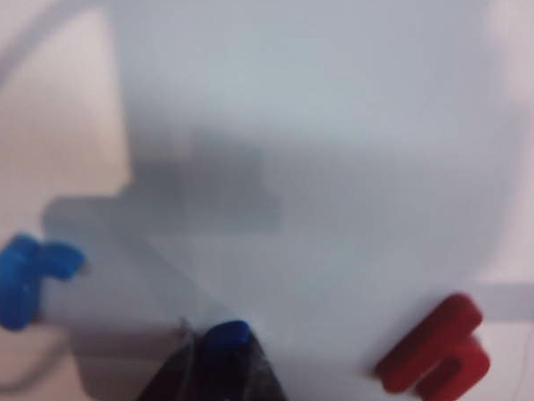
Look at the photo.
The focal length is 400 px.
Query: Tell me: right or left, which direction moves the gripper away from the red letter located at x=434, y=352? Return JSON.
Result: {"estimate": "left"}
Query: Keeping the red letter located at x=434, y=352 where it is, which way must the light blue letter located at x=26, y=272 be moved to reach it, right or left? Return JSON.
Result: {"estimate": "right"}
Query: Would a person carrying the red letter located at x=434, y=352 over to the dark blue letter located at x=227, y=334 have to move it toward the right or the left side of the photo? Return JSON.
Result: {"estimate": "left"}
Query: Considering only the image's vertical axis, to reach the light blue letter located at x=26, y=272, which way does the dark blue letter located at x=227, y=334 need to move? Return JSON.
Result: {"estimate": "up"}
